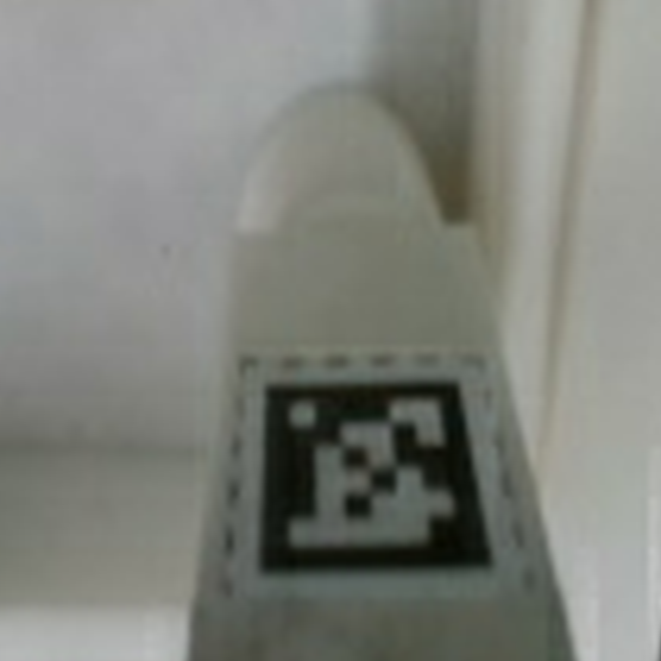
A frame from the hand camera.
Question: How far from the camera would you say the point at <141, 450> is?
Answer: 15.7 cm

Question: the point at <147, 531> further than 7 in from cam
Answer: No

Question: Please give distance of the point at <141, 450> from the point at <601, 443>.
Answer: 7.0 cm

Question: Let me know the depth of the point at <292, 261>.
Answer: 10.5 cm

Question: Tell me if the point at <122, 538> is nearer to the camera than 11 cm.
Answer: No

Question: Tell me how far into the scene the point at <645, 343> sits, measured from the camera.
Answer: 13.3 cm

